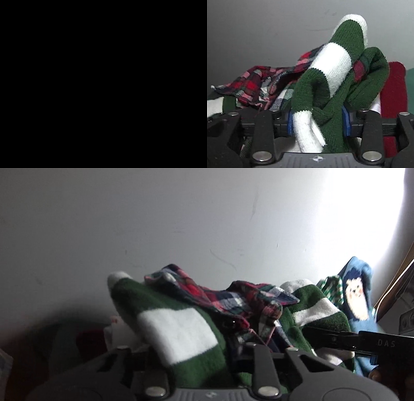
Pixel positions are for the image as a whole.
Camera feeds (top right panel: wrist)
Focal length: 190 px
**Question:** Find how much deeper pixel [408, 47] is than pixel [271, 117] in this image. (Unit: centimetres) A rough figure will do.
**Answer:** Roughly 19 cm

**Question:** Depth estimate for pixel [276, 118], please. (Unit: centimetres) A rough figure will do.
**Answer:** Roughly 10 cm

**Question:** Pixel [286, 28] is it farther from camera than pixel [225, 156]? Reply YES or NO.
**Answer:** YES

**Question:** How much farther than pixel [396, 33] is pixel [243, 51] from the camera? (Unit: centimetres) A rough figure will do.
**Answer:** Roughly 13 cm

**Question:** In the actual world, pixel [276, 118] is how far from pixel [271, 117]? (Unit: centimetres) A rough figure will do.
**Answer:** Roughly 1 cm

